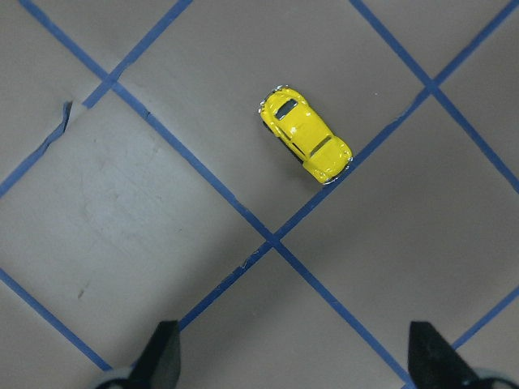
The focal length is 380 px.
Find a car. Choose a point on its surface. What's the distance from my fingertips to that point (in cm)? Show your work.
Where the fingertips would meet: pixel (290, 330), depth: about 16.0 cm
Car: pixel (323, 153), depth: about 36.3 cm
Forward = object depth - fingertip depth = 36.3 - 16.0 = 20.3 cm
Right of the fingertips: about 4.6 cm
Down from the fingertips: about -9.8 cm
Distance = sqrt(forward^2 + right^2 + down^2) = sqrt(20.3^2 + 4.6^2 + (-9.8)^2) = 23.0 cm
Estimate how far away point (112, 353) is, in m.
0.416
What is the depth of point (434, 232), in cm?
40.3
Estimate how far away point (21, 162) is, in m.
0.383
